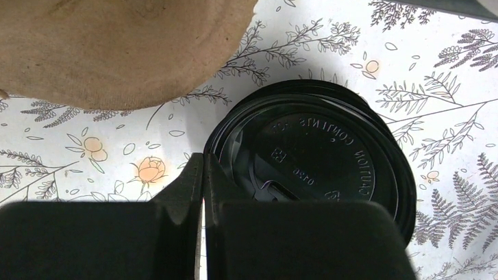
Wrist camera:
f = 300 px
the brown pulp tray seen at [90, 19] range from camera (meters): 0.09
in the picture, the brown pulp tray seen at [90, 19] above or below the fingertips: above
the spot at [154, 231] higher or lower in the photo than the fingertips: lower
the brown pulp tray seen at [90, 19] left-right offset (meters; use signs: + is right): -0.03
